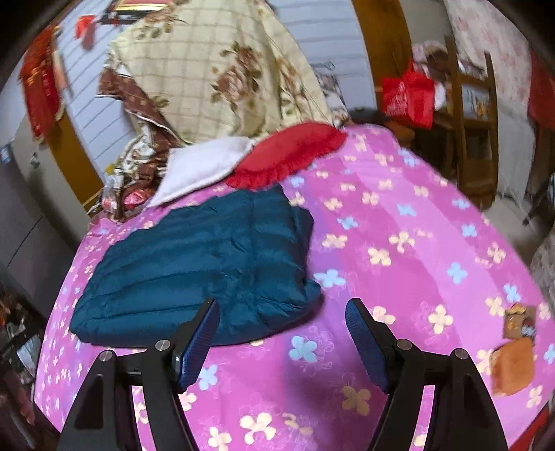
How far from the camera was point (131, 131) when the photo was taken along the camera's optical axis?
2.888ft

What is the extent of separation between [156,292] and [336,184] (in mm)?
439

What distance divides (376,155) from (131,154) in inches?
42.92

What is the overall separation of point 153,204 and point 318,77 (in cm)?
99.2

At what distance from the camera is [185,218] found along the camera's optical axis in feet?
1.246

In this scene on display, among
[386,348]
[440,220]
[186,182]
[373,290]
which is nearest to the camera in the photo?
[386,348]

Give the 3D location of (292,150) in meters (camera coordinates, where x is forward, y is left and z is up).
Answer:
(0.595, -0.040, 0.287)

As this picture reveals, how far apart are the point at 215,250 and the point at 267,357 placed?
172 millimetres

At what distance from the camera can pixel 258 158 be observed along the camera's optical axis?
593 mm

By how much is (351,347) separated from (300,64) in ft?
3.144

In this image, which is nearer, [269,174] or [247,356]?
[247,356]

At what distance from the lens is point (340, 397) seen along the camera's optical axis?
19.3cm

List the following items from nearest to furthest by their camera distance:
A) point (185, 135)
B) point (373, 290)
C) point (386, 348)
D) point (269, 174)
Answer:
point (386, 348)
point (373, 290)
point (269, 174)
point (185, 135)

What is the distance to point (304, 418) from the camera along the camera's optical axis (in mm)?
184

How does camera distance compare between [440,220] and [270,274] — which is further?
[440,220]

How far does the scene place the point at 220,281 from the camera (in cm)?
28.2

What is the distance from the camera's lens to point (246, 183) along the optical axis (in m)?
0.600

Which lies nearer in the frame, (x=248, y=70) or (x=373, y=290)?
(x=373, y=290)

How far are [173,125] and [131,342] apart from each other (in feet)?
3.115

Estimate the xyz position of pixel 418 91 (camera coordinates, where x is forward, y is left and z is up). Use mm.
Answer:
(641, -649, 725)

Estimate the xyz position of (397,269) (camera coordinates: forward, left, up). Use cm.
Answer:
(28.7, -17.9, -3.6)

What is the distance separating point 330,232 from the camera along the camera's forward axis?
0.382m

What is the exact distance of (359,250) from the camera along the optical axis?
33.4cm
